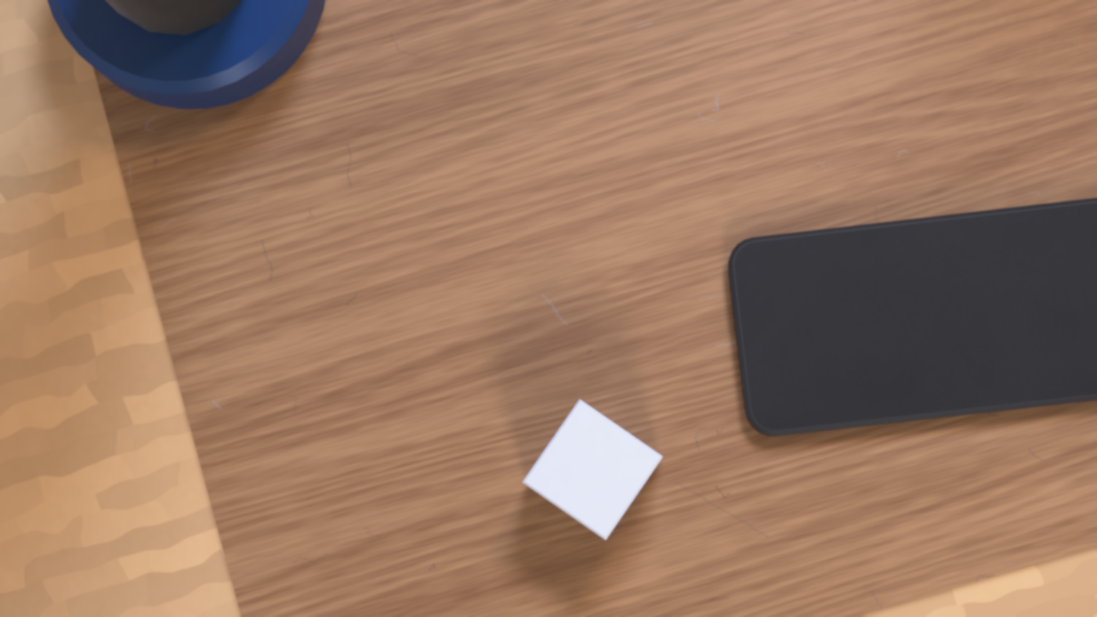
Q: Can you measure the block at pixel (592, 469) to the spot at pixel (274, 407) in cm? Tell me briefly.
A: It's about 12.1 cm.
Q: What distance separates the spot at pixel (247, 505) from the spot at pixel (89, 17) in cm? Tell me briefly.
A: Roughly 17.9 cm in a straight line.
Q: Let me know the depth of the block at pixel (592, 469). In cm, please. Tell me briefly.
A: 72.4 cm or so.
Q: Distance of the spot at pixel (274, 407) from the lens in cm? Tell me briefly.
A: Maybe 76.5 cm.
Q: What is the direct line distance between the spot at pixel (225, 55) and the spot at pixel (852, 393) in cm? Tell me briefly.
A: Around 24.7 cm, point to point.
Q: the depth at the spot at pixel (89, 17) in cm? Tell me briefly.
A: I'd say 74.5 cm.
